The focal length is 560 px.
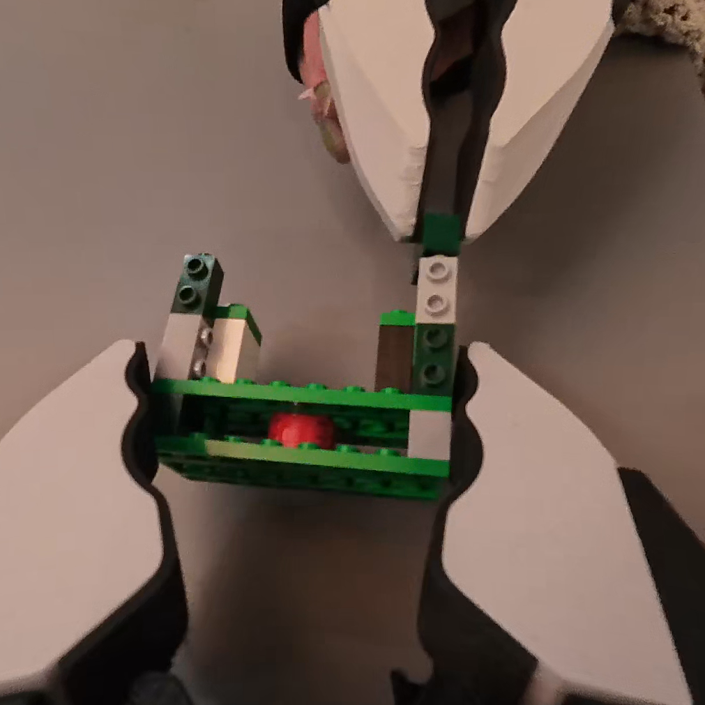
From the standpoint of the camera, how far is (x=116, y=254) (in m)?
0.202

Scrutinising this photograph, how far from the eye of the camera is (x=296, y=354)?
18.0cm

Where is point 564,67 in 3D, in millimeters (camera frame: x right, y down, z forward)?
(45, -61, 132)

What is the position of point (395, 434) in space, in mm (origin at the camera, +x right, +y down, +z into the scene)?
(9, 19, 129)

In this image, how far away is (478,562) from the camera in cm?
7.4

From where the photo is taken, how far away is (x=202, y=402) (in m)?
0.124

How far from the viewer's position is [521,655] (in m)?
0.064

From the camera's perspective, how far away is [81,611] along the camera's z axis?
0.204ft

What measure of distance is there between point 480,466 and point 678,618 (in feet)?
0.104

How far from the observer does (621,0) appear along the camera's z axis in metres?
0.135

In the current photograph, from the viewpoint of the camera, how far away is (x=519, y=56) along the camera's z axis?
0.430ft

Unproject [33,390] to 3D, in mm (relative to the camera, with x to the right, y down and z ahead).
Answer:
(-106, 13, 174)

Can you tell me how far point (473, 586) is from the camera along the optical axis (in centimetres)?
7.0
